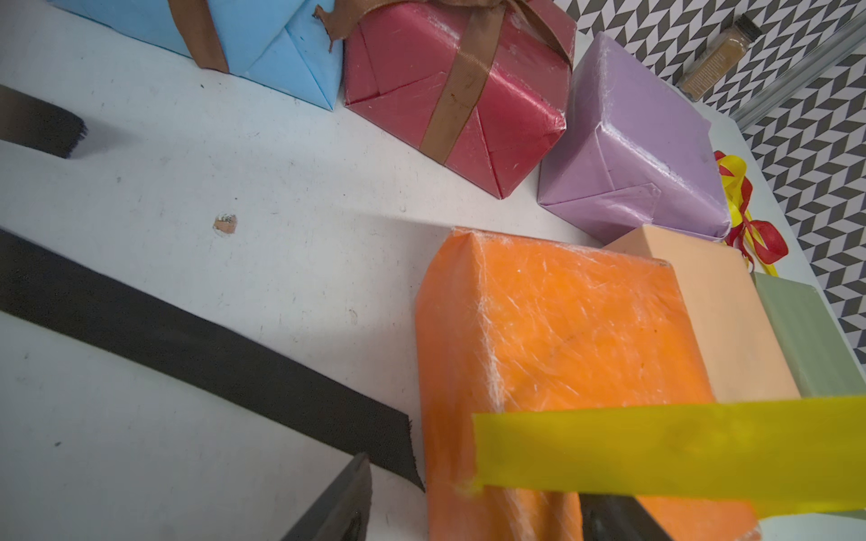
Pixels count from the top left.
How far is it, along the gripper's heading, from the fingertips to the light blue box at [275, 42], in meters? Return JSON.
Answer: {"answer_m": 0.145}
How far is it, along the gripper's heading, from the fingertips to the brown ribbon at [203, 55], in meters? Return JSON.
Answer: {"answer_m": 0.145}
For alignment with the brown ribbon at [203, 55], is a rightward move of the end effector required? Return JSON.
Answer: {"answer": false}
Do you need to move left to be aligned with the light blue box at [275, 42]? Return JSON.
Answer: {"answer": true}
